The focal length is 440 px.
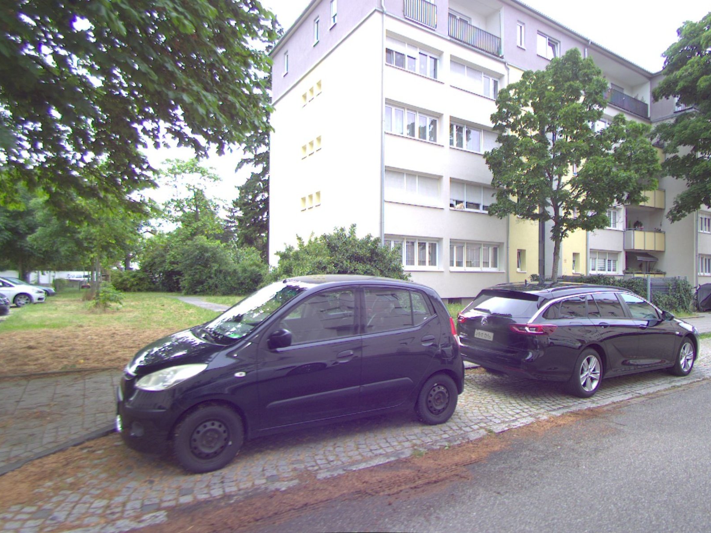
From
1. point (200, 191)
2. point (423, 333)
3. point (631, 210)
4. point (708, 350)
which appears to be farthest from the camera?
point (200, 191)

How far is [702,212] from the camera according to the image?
1161 inches

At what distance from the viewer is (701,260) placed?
96.5ft

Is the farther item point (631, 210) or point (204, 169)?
point (204, 169)

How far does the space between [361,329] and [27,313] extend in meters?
13.2

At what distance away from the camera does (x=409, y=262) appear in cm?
1930

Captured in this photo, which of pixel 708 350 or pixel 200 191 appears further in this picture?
pixel 200 191

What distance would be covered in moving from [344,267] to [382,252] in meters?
2.32

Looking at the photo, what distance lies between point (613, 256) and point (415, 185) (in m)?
17.0

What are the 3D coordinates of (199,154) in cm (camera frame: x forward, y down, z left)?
(909, -220, 318)

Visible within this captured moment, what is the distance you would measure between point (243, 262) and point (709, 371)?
95.7ft

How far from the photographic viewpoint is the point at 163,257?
121ft

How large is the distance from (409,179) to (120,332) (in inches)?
532

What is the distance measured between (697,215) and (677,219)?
7.33 feet

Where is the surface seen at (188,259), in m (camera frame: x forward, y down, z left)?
(33.87, -0.53, 12.70)

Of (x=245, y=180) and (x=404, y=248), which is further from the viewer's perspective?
(x=245, y=180)

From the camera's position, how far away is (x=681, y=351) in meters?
7.41

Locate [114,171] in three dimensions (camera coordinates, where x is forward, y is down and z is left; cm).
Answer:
(1012, -206, 545)

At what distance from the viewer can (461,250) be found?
68.9ft

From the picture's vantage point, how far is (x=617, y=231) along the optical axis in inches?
1094

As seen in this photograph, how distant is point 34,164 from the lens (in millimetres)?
8921

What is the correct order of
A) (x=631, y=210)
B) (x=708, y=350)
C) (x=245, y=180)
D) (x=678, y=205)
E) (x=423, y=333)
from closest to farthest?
1. (x=423, y=333)
2. (x=708, y=350)
3. (x=678, y=205)
4. (x=631, y=210)
5. (x=245, y=180)

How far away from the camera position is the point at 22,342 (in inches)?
292
